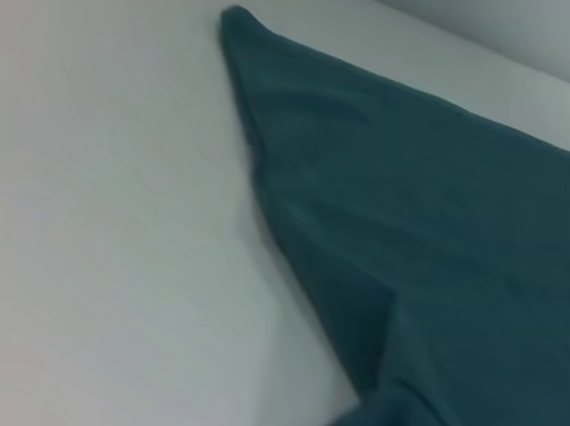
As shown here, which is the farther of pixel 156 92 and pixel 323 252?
pixel 156 92

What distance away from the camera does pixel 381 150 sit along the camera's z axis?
54.2 cm

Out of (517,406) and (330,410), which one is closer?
(330,410)

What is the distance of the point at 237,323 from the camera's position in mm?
327

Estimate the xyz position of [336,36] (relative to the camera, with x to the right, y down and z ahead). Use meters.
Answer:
(0.042, -0.145, 0.740)

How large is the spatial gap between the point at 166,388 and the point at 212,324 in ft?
0.141

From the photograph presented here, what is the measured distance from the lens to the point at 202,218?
382 millimetres

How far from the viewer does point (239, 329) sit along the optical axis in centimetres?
32.3

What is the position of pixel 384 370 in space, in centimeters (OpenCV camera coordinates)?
(3.6, 5.7, 32.6)

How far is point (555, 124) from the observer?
0.797 m

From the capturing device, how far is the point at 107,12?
55.2 centimetres

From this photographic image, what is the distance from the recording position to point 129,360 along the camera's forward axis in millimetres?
284

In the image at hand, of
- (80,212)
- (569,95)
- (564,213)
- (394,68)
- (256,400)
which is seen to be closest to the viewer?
(256,400)

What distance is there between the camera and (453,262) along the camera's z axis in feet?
1.464

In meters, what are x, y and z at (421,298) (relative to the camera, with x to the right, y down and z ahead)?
(0.060, 0.038, 0.397)

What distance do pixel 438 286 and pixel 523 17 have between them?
2.030 feet

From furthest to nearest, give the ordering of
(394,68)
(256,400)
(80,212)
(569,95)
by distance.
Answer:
1. (569,95)
2. (394,68)
3. (80,212)
4. (256,400)

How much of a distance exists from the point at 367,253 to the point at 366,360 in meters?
0.088

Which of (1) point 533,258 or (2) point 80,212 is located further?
(1) point 533,258

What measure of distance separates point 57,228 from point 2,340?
0.070m

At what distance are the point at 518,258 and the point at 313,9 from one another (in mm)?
368

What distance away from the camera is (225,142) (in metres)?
0.461

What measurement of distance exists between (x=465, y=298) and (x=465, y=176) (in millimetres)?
164
